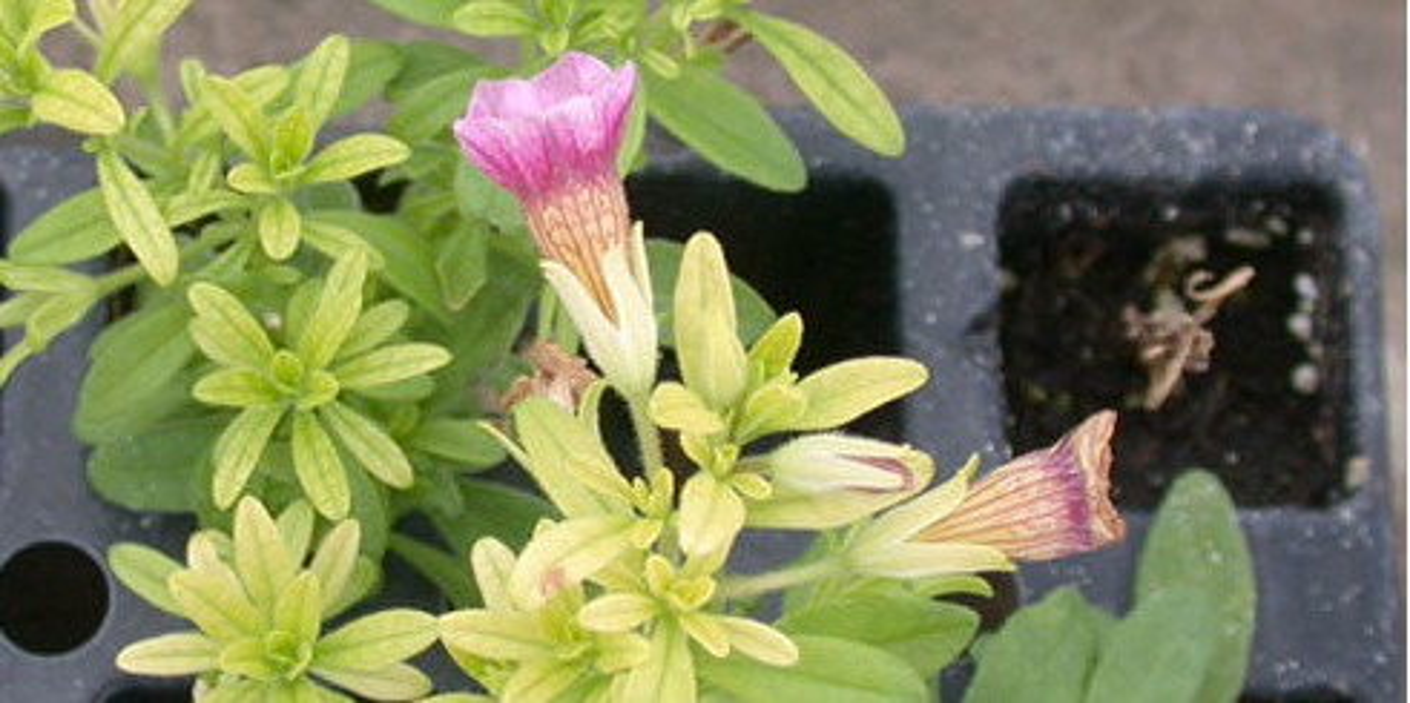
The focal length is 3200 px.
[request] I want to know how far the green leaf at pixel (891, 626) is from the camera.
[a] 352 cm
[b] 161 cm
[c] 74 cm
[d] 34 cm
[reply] [d]
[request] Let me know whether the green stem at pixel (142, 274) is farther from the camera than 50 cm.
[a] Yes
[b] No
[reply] [b]
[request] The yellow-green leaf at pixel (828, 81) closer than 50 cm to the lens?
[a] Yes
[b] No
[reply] [a]
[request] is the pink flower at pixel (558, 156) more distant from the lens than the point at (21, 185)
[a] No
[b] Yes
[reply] [a]
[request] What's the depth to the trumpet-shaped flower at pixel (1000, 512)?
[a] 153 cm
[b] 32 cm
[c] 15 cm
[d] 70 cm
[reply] [b]
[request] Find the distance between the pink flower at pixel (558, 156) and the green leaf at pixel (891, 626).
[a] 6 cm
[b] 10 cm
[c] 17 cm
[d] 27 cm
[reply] [a]
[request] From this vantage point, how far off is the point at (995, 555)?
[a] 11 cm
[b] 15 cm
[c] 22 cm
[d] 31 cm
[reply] [d]
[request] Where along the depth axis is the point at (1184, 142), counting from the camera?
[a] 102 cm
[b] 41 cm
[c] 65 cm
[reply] [b]
